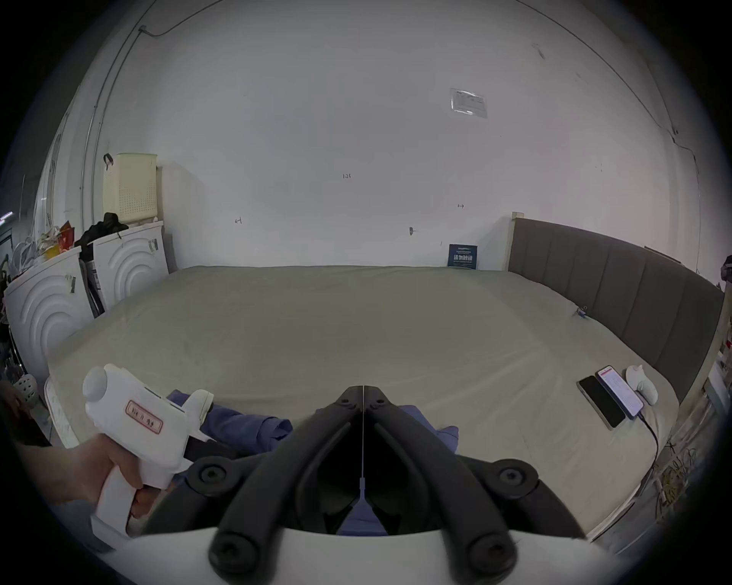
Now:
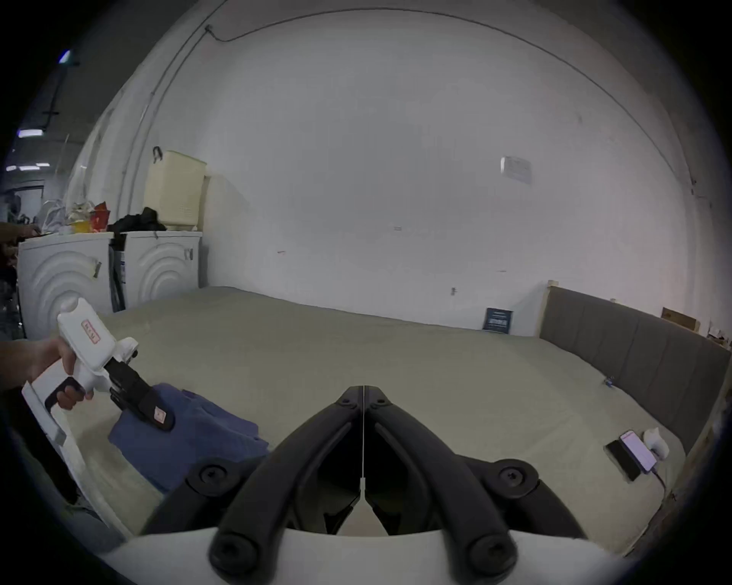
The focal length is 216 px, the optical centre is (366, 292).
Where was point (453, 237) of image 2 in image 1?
[403, 176]
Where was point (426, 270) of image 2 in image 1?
[379, 213]
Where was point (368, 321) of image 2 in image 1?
[327, 271]
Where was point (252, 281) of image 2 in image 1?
[217, 255]
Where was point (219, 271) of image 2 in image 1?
[184, 253]
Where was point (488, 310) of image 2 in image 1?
[452, 246]
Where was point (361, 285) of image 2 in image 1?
[318, 237]
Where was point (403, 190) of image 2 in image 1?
[346, 138]
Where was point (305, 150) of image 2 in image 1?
[246, 118]
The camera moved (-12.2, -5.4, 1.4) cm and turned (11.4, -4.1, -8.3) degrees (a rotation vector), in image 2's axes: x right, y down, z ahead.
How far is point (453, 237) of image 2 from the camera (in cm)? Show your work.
In image 1: (403, 176)
Lens distortion: too large to triangulate
Estimated depth ≈ 105.9 cm
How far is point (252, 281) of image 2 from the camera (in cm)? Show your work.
In image 1: (217, 255)
Lens distortion: too large to triangulate
Estimated depth ≈ 123.6 cm
